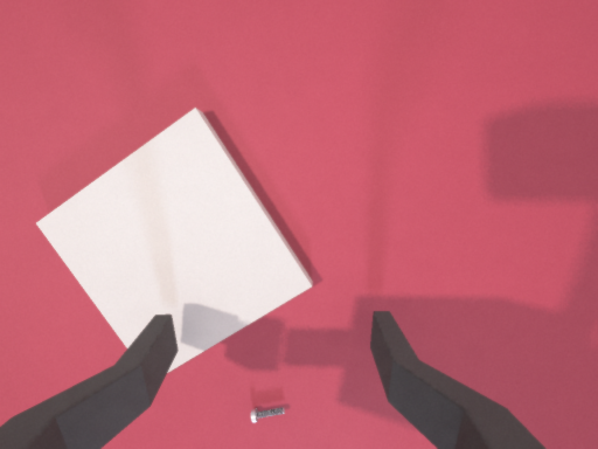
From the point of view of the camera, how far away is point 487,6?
0.118 meters

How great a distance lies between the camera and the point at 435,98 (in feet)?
0.405

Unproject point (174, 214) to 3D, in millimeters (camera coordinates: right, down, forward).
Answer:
(-54, -4, 128)

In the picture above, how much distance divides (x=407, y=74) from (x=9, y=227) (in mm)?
193

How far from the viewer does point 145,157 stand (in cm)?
12.6

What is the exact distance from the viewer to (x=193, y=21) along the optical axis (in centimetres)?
12.5

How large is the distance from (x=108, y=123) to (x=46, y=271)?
0.256 ft

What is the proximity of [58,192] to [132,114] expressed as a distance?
0.051 metres

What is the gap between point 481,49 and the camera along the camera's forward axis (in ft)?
0.394

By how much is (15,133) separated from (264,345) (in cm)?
15.0

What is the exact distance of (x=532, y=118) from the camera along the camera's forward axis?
122mm

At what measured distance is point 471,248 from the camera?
0.429 ft

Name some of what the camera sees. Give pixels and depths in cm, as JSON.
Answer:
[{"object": "tile", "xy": [176, 241], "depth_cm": 13.0}, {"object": "bolt", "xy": [265, 413], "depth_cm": 14.3}]

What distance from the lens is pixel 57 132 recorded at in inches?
5.29

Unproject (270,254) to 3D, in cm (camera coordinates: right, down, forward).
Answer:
(-1.2, 1.3, 12.8)
